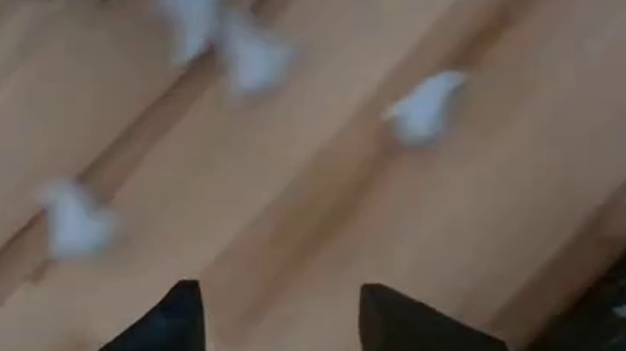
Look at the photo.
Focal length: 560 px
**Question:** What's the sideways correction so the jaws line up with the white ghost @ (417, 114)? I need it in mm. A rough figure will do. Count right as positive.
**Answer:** 49

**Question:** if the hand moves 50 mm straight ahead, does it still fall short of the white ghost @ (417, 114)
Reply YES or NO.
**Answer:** YES

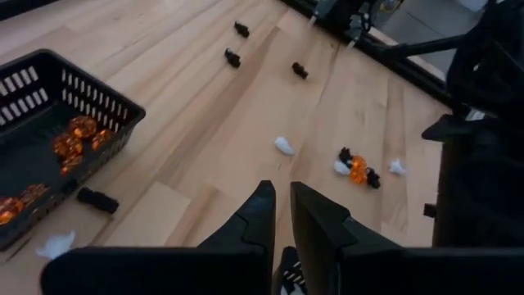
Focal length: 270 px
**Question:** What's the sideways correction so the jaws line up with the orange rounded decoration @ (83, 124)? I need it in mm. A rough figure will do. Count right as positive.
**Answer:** -190

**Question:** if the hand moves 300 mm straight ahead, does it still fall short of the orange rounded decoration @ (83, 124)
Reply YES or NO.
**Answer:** NO

